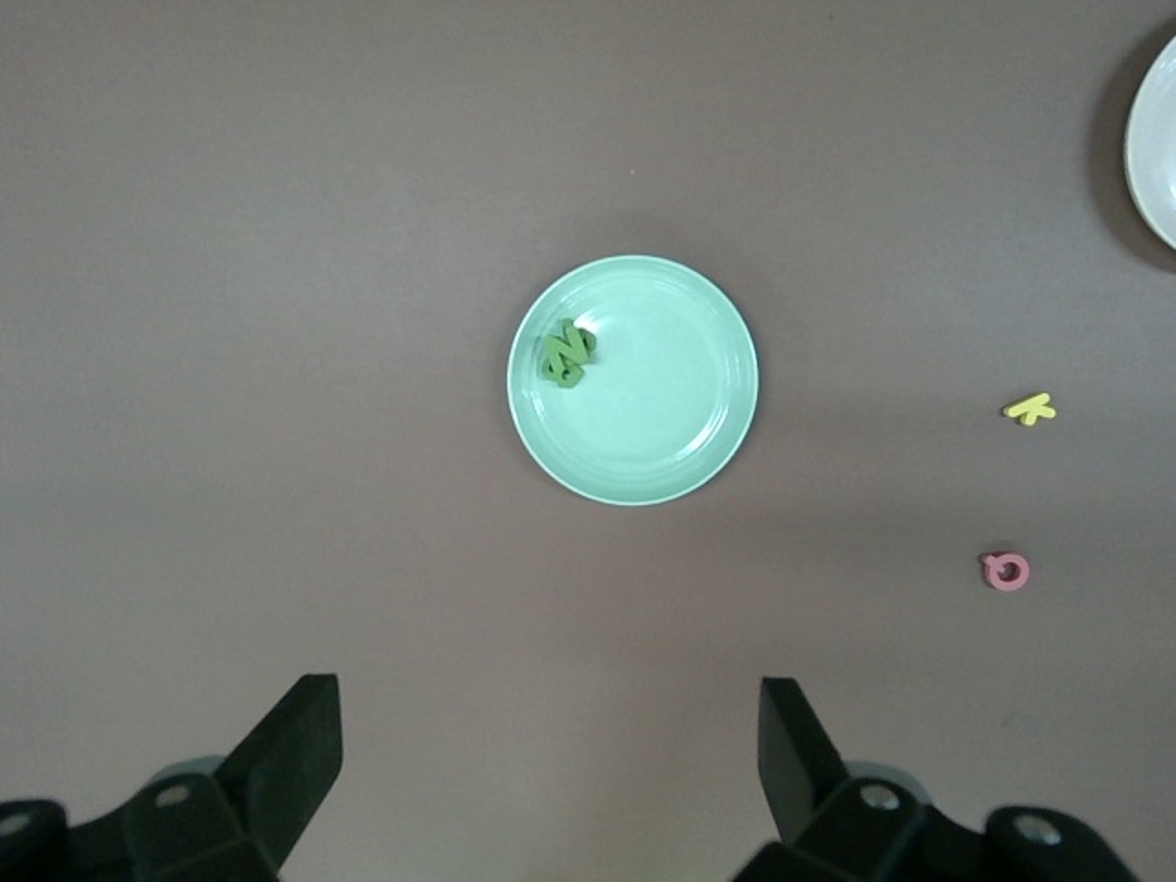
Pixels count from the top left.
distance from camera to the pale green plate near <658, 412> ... 59.3 cm
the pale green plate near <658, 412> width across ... 20.0 cm
